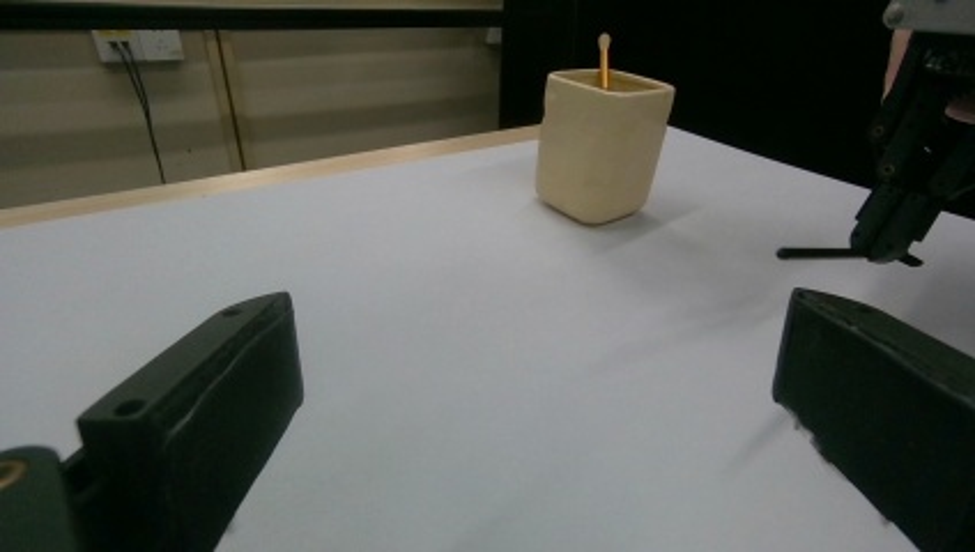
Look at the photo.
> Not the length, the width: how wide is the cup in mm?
Maybe 100 millimeters.
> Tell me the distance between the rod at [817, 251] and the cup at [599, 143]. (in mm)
205 millimeters or so.
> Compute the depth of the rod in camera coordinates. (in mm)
I'd estimate 408 millimeters.
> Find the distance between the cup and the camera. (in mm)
382 millimeters, roughly.
